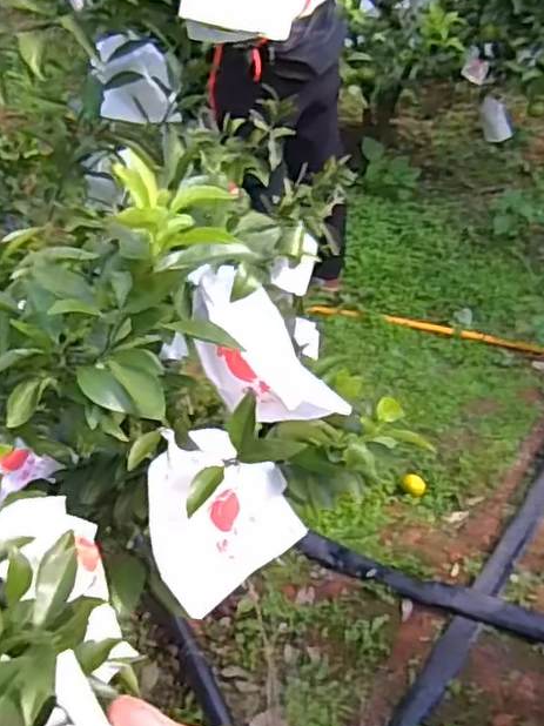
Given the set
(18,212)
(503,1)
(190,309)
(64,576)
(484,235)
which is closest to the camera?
(64,576)

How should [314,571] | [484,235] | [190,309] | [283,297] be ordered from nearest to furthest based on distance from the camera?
[190,309] → [283,297] → [314,571] → [484,235]

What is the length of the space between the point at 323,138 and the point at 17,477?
1.353 m

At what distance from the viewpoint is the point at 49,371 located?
56.1 centimetres

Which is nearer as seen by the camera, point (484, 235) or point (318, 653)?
point (318, 653)

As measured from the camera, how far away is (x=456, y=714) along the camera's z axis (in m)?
1.340

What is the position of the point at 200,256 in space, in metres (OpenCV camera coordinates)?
(-0.051, -0.075, 0.526)

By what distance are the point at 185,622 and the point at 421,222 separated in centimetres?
160.5

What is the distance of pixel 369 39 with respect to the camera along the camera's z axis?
230.9 centimetres

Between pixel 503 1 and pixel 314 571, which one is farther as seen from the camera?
pixel 503 1

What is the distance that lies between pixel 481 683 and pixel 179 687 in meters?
0.561

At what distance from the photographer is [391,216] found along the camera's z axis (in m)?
2.567

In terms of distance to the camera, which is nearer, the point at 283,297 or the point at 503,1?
the point at 283,297

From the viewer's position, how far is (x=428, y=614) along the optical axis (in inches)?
58.47

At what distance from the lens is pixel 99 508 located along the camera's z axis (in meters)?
0.783

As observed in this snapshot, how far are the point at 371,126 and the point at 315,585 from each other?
5.982 ft

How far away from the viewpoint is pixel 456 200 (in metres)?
2.662

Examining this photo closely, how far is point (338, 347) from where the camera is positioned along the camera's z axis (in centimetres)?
213.1

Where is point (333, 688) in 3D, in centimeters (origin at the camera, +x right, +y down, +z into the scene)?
(11.5, 61.4, 143.0)

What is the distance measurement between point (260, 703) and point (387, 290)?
4.267 feet

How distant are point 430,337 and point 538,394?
1.108 feet

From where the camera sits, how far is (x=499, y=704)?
137.6 centimetres

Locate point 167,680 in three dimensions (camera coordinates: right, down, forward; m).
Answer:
(-0.201, 0.608, 1.441)
